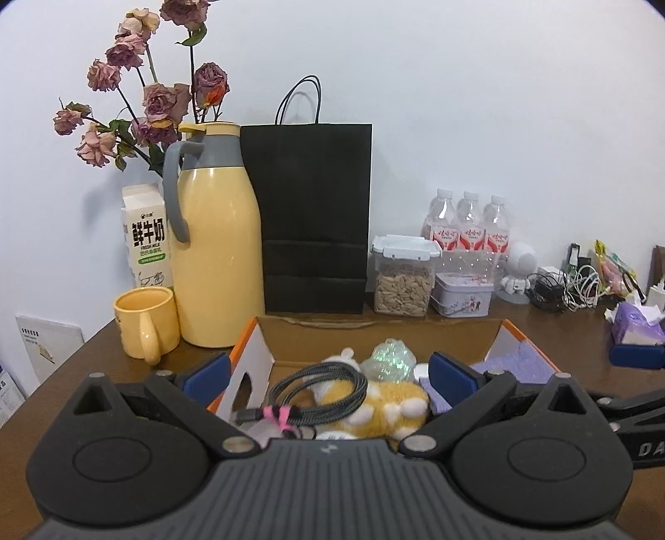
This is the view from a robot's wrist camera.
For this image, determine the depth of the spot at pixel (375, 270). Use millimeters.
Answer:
584 mm
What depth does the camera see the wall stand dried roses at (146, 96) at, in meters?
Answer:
0.345 m
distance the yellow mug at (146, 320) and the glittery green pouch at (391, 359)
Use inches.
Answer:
11.8 in
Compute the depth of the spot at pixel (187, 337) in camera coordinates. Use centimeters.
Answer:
42.1 cm
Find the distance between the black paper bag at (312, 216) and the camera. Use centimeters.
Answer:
51.3 cm
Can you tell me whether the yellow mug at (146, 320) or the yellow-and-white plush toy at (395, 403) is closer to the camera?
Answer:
the yellow-and-white plush toy
